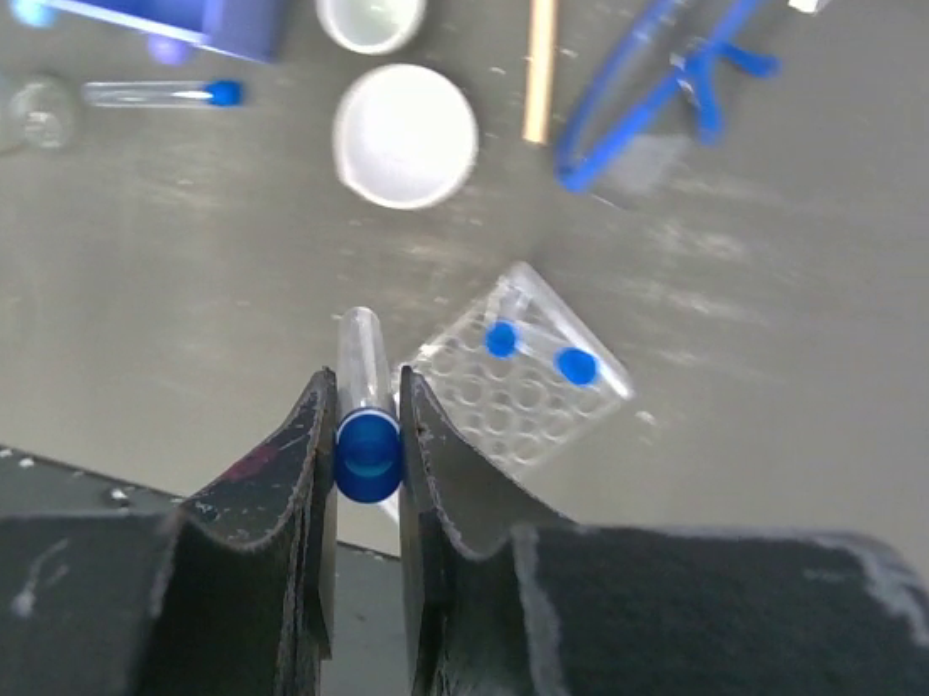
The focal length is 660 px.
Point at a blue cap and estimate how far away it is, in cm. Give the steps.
Position in the image: (366, 445)
Opposite edges: (368, 410), (368, 503)
Span in pixels = 503 − 410 = 93 px
Real span ≈ 1.6 cm
Distance from the camera = focal length × real span / span in pixels = 660 × 1.6 / 93 = 11.4 cm
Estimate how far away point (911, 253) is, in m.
0.289
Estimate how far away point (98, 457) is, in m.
0.414
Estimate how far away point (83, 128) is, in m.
0.369
